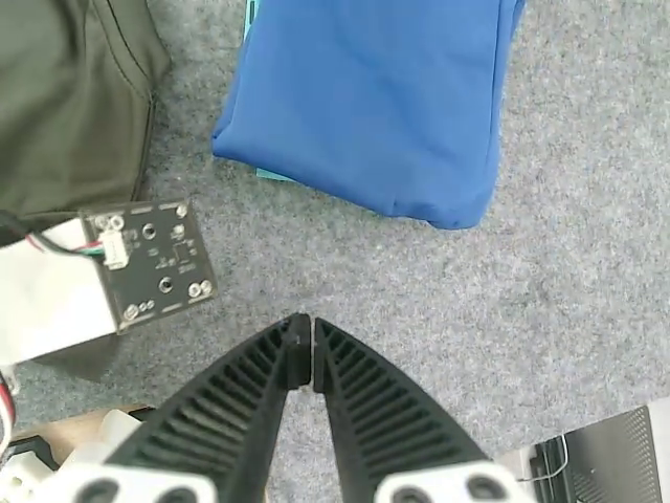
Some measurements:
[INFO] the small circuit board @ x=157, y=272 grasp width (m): 0.039
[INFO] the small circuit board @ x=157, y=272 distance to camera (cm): 16.8
